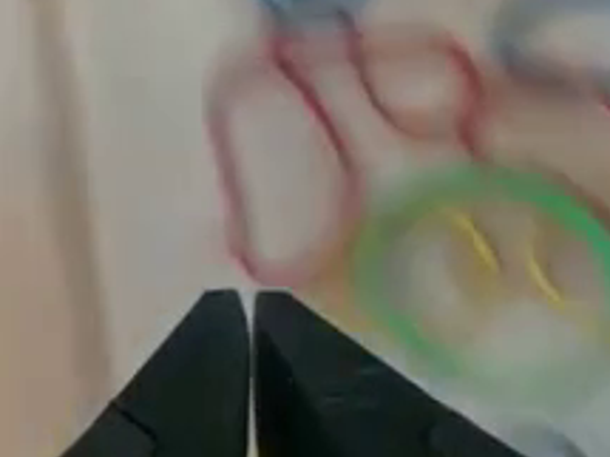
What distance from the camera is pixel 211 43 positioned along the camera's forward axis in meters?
0.277

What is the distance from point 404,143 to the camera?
253 millimetres

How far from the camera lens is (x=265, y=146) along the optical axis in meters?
0.259

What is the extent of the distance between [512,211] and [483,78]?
4.1cm

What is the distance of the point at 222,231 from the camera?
25.0 cm

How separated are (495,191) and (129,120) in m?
0.106

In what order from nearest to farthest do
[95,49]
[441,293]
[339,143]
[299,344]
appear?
[299,344]
[441,293]
[339,143]
[95,49]

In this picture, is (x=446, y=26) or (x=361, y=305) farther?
(x=446, y=26)

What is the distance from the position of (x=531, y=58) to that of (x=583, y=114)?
22mm

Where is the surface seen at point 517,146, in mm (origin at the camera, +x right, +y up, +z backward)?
(54, 22, -248)

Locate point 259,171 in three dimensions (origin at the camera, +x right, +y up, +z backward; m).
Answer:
(-0.013, 0.016, -0.256)

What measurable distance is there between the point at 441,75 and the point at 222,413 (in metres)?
0.199

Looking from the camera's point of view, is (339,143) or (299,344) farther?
(339,143)

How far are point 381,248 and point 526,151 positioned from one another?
45 millimetres

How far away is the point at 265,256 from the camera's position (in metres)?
0.245

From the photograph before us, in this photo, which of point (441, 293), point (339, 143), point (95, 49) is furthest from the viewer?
point (95, 49)

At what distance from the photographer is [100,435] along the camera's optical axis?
2.73 inches

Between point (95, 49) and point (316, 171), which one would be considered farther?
point (95, 49)

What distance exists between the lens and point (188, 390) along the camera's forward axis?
78mm

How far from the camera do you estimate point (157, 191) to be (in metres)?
0.258

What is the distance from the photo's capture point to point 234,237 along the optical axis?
0.815 feet

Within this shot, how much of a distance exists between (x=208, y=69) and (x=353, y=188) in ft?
0.198

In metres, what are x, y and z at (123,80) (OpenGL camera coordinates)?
(-0.056, 0.046, -0.277)
